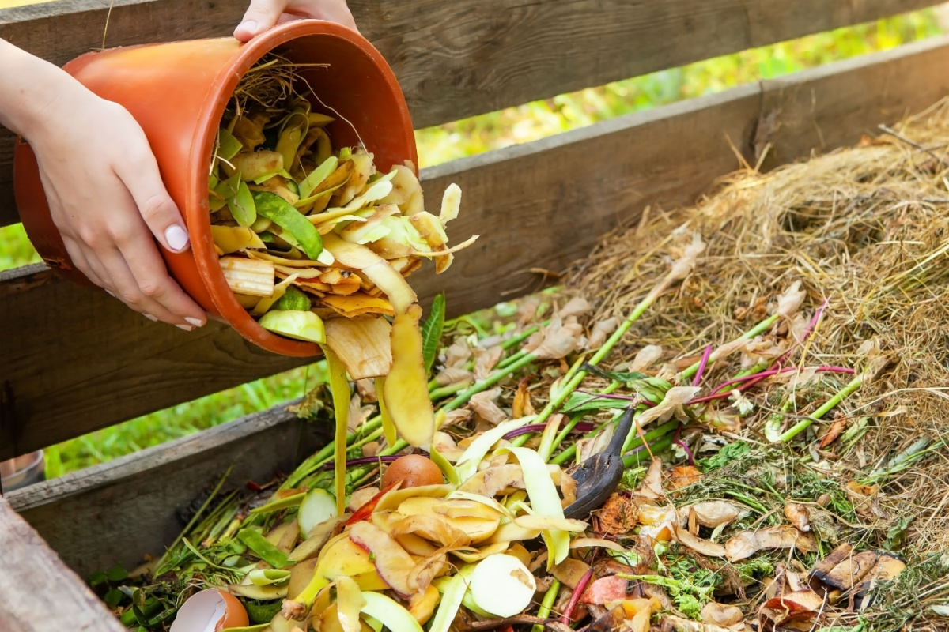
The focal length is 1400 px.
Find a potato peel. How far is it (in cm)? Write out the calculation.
Position in the image: (409, 381)
Opposite edges: (408, 308), (414, 445)
Size in the image = √((414 − 408)² + (445 − 308)²) = 137 px
True size ≈ 9.2 cm
Depth = focal length × true size ÷ size in the image = 1400 × 9.2 ÷ 137 = 94.0 cm
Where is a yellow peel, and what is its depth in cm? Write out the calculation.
Position in the image: (340, 424)
Opposite edges: (327, 347), (342, 513)
Size in the image = √((342 − 327)² + (513 − 347)²) = 167 px
True size ≈ 11.3 cm
Depth = focal length × true size ÷ size in the image = 1400 × 11.3 ÷ 167 = 94.7 cm
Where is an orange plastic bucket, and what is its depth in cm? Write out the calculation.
Position in the image: (190, 133)
Opposite edges: (23, 222), (387, 65)
Size in the image = √((387 − 23)² + (222 − 65)²) = 396 px
True size ≈ 25.4 cm
Depth = focal length × true size ÷ size in the image = 1400 × 25.4 ÷ 396 = 89.8 cm
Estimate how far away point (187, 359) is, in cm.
116.6
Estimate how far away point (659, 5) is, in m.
1.386
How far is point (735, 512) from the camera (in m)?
1.011
